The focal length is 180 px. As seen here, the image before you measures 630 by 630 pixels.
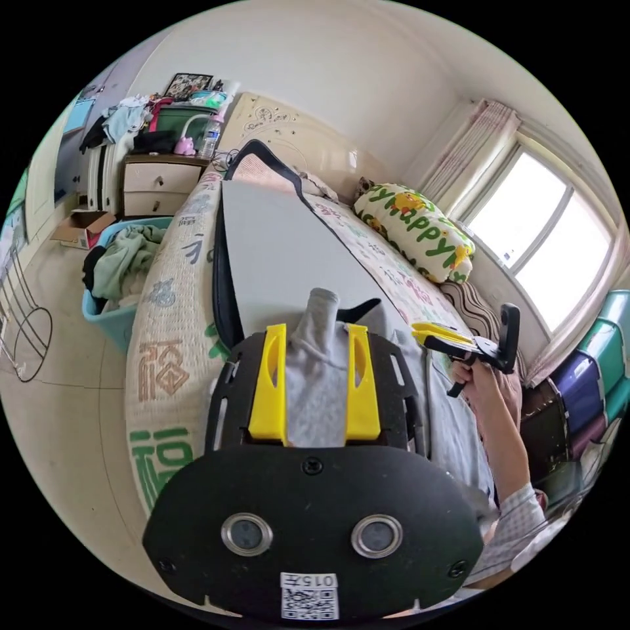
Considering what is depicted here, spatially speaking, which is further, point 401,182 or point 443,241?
point 401,182

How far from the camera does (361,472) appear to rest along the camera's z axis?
0.142 ft

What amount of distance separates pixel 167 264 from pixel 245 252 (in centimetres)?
16.5

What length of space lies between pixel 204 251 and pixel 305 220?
1.620 feet

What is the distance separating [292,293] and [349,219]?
3.463 feet

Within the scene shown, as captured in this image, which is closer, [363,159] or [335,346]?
[335,346]

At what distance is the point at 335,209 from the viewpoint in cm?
116.8

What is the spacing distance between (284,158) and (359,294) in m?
1.469

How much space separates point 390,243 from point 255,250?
122.0cm

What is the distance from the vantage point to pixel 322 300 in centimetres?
25.5

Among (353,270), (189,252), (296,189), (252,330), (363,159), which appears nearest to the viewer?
(252,330)

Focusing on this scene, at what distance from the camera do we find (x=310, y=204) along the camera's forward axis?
95.6cm

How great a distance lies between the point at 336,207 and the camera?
1218 millimetres

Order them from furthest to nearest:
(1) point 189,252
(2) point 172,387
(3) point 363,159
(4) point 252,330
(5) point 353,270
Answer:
(3) point 363,159 > (5) point 353,270 > (1) point 189,252 > (4) point 252,330 > (2) point 172,387

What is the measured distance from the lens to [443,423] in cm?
29.8

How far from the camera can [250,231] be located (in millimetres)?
431

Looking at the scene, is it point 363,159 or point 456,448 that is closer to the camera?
point 456,448

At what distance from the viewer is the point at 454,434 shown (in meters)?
0.292

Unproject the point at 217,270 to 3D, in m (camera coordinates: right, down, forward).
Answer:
(-0.185, -0.094, 0.303)

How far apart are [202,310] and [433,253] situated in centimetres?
136.2

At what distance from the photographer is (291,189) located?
0.981 m

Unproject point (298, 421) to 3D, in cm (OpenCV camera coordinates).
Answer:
(-2.3, 11.9, 20.0)

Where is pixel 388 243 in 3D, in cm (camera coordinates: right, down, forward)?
(51.4, -56.9, 122.6)
